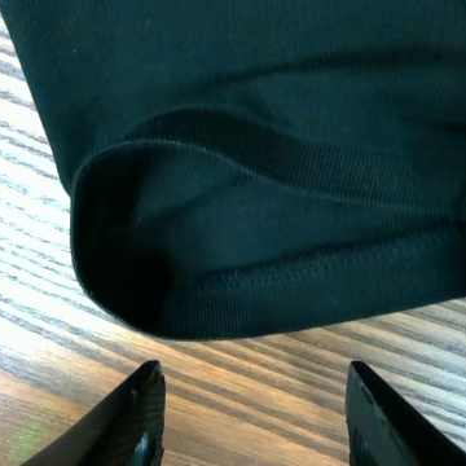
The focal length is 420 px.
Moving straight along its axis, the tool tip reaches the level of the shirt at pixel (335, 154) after 4.2 cm.
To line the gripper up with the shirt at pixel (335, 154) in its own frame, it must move 4.1 cm up.
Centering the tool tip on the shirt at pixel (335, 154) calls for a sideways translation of 2.2 cm to the right.
